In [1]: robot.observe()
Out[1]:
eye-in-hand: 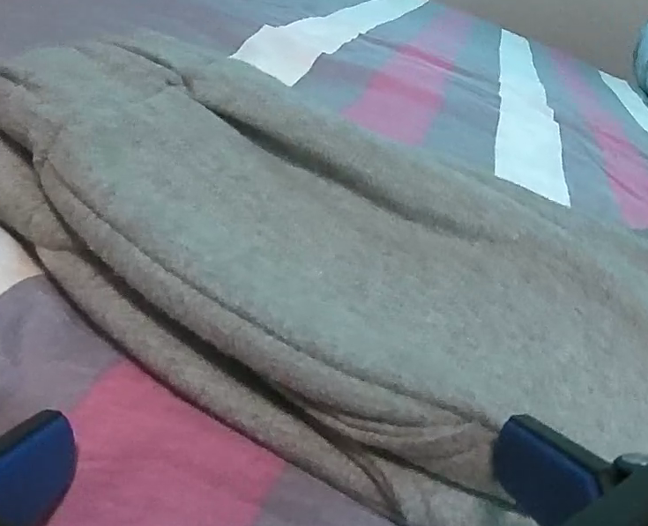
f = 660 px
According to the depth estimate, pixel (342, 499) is 0.154m from the camera.
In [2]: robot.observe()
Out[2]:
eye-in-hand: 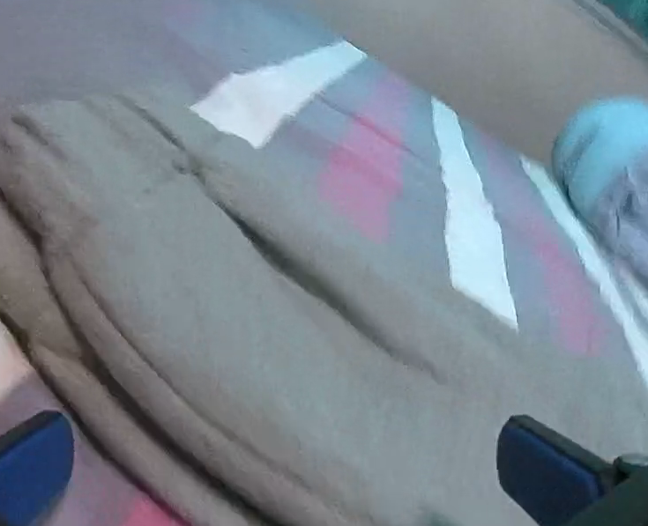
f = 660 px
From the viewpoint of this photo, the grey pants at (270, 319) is 0.206m away.
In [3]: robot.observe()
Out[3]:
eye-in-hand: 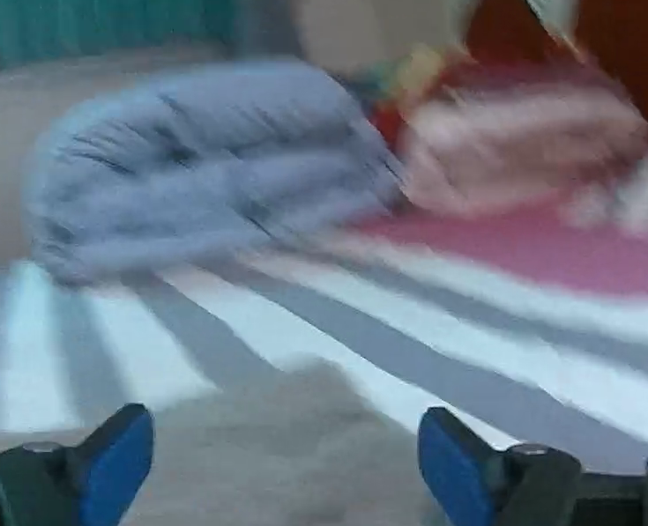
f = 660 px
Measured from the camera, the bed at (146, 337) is 0.552m away.
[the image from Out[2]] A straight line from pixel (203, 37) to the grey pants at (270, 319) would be 0.433m long.
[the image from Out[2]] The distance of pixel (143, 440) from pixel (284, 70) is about 0.532m.
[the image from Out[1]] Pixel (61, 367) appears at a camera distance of 0.161m.
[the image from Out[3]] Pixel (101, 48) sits 1.713m from the camera.
